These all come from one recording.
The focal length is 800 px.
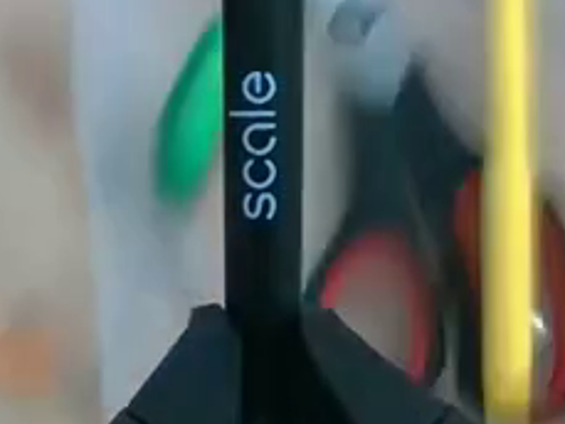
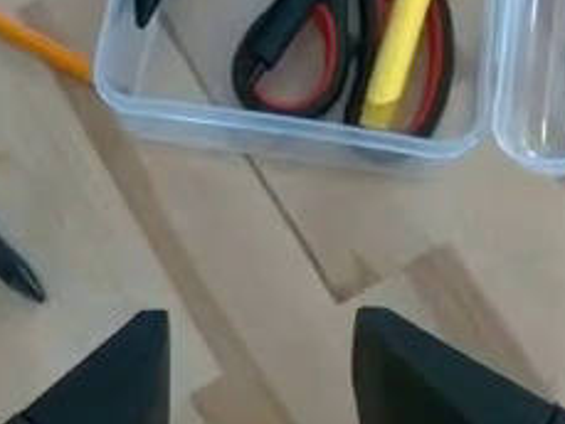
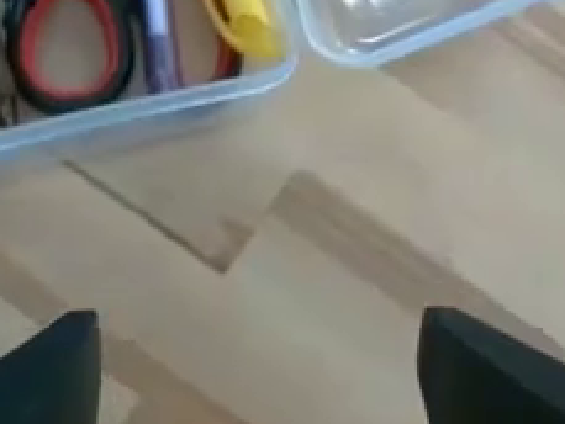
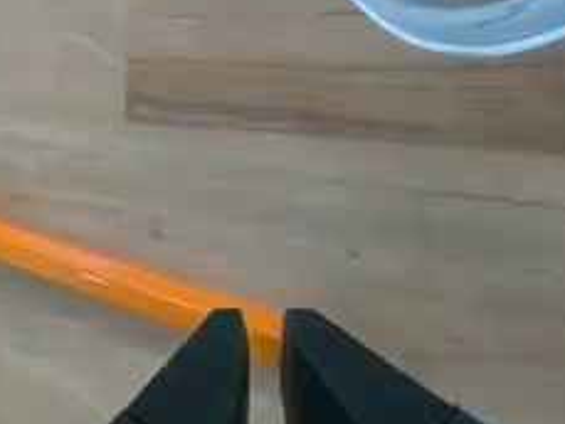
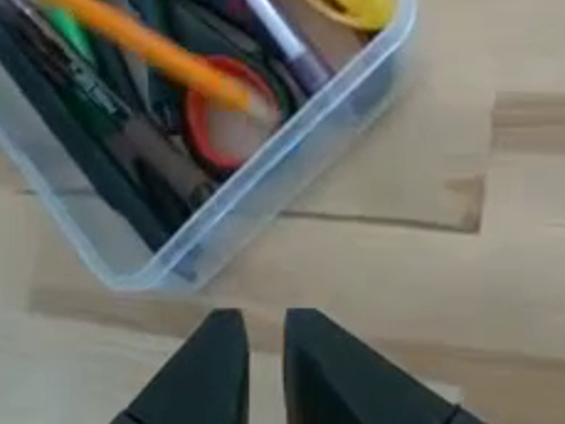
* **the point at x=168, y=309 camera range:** 26.9 cm
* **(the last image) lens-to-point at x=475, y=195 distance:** 24.3 cm
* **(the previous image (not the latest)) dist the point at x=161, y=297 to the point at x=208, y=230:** 1.4 cm
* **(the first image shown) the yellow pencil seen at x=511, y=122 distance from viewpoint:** 21.0 cm
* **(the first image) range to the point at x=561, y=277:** 21.6 cm
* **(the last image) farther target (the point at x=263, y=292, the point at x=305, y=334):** the point at x=263, y=292
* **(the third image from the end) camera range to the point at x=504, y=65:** 28.5 cm
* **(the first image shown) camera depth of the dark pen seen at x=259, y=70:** 8.7 cm
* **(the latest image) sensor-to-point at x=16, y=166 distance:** 30.8 cm
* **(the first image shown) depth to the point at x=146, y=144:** 23.8 cm
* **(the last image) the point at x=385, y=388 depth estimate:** 8.1 cm
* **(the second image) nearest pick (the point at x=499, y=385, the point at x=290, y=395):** the point at x=499, y=385
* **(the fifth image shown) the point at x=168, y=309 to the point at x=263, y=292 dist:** 3.4 cm
